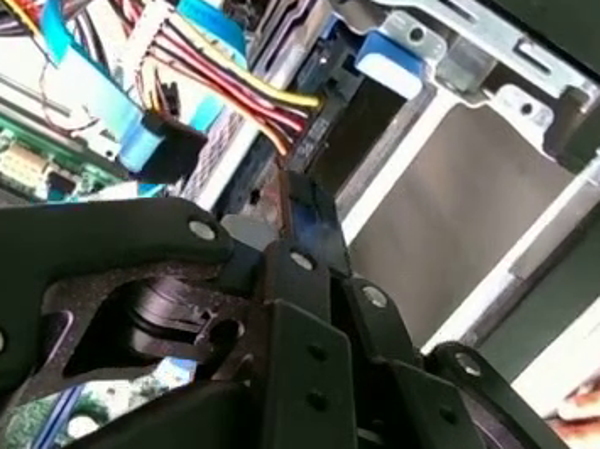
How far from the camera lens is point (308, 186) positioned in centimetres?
15.7

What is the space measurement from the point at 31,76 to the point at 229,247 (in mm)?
240

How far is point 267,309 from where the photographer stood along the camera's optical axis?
0.099 metres

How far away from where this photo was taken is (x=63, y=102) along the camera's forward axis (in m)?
0.318

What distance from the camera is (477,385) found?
0.392ft

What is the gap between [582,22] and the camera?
0.156 meters

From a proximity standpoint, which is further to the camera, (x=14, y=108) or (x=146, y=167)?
(x=14, y=108)

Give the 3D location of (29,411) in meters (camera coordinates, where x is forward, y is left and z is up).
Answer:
(0.396, 0.167, -0.115)

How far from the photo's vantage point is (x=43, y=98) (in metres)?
0.317

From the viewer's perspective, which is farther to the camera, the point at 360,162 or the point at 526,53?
the point at 360,162

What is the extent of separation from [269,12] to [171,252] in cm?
18.2

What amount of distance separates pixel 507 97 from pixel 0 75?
0.239 m

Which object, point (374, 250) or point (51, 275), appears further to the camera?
point (374, 250)

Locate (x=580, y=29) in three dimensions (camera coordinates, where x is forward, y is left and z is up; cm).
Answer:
(15.6, -6.2, 4.3)

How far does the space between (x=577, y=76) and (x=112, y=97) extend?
0.108 metres

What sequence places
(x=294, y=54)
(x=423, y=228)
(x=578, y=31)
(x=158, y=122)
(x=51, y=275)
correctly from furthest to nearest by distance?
1. (x=423, y=228)
2. (x=294, y=54)
3. (x=578, y=31)
4. (x=158, y=122)
5. (x=51, y=275)

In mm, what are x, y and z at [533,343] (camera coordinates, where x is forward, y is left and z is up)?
(196, -67, -34)

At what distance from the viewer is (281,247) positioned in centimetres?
12.3

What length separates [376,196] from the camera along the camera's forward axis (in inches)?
7.58

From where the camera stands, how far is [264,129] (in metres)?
0.176

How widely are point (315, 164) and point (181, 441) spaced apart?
0.117 m

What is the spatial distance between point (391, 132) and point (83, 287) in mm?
114

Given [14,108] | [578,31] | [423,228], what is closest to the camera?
[578,31]
